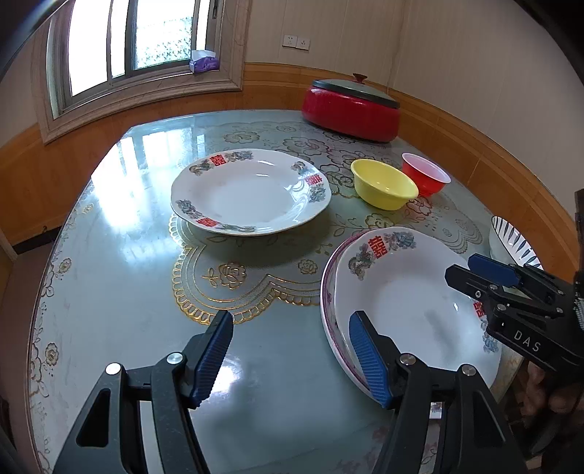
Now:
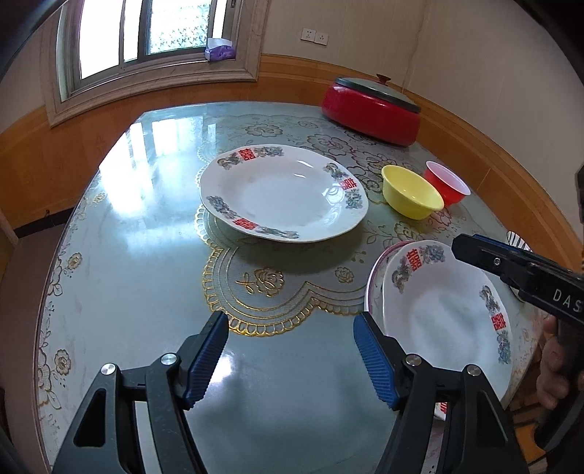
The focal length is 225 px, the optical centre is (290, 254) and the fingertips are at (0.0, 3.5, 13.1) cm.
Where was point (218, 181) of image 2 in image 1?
[189, 186]
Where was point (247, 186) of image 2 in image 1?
[217, 189]
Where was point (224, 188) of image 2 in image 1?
[194, 192]
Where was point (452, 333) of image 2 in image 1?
[427, 321]
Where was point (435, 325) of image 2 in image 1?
[407, 313]
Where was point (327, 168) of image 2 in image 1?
[294, 167]
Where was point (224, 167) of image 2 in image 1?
[195, 173]
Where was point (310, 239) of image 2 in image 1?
[265, 231]
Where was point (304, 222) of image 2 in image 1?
[269, 218]
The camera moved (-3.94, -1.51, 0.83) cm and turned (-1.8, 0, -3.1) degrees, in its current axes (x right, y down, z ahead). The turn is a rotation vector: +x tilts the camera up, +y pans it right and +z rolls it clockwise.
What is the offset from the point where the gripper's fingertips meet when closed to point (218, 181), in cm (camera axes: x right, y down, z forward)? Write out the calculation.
Same point in image 1: (189, 186)
Lens distortion: too large to triangulate
Depth by eye ≈ 25.2 cm
Right of the camera ≈ -8.7 cm
Down from the camera ≈ -8.9 cm
Offset = (right, down, depth) - fingertips = (-8.7, -8.9, 25.2) - (0.0, 3.5, 13.1) = (-8.7, -12.4, 12.1) cm
Between the fingers? no
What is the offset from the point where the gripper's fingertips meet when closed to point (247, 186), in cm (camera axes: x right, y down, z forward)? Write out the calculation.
Same point in image 1: (217, 189)
Lens distortion: too large to triangulate
Depth by eye ≈ 28.2 cm
Right of the camera ≈ -5.7 cm
Down from the camera ≈ -9.0 cm
Offset = (right, down, depth) - fingertips = (-5.7, -9.0, 28.2) - (0.0, 3.5, 13.1) = (-5.7, -12.5, 15.1) cm
Between the fingers? no
